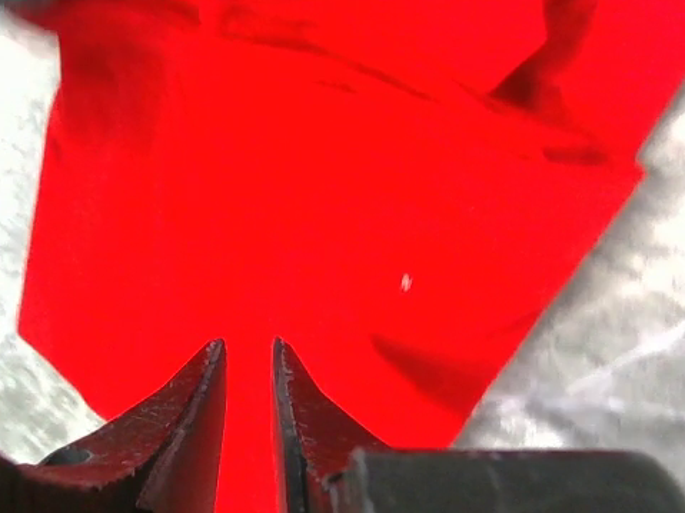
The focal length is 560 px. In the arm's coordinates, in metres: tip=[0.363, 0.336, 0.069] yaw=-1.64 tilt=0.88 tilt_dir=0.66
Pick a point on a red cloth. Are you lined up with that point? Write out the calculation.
Red cloth: pixel (286, 157)
Where the gripper would land, going straight down: (345, 310)
Gap right in the image ≈ -0.021 m
Gap up in the image ≈ 0.050 m
Image right, in the arm's axes = (cos(yaw), sin(yaw)) = (cos(-1.64), sin(-1.64)) = (-0.069, -0.998)
Image up, in the arm's axes = (-sin(yaw), cos(yaw)) = (0.998, -0.069)
Move = gap right × image right + gap up × image up = -0.021 × (-0.069, -0.998) + 0.050 × (0.998, -0.069) = (0.051, 0.018) m
Goal = tip + move = (0.363, 0.336) + (0.051, 0.018) = (0.414, 0.354) m
Distance to move = √(0.051² + 0.018²) = 0.054 m
Lined up (within 0.02 m)? 0.054 ≥ 0.02, so no
